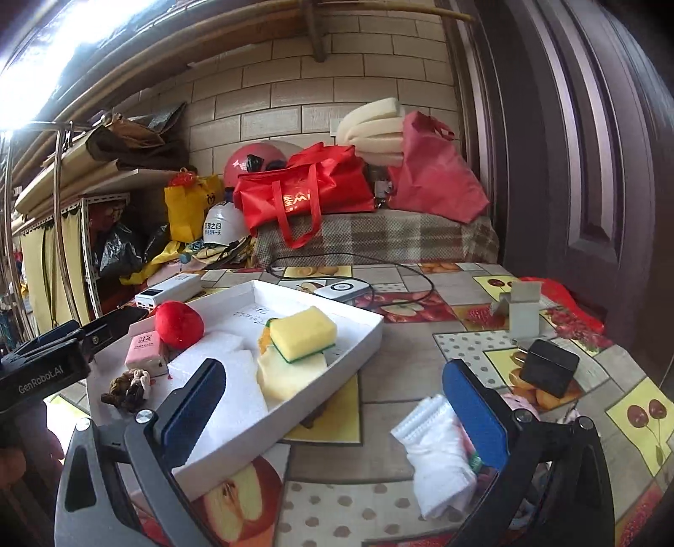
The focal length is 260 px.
Q1. If you guide a person sharing the camera's view toward the black box near x=548, y=367 by clock directions, with 12 straight ahead, is it closer to 9 o'clock or 3 o'clock?
A1. 3 o'clock.

Q2. Splitting the photo down the middle, which half would be safe to throw away if the part of the black box near x=548, y=367 is needed, right or left?
A2. Left.

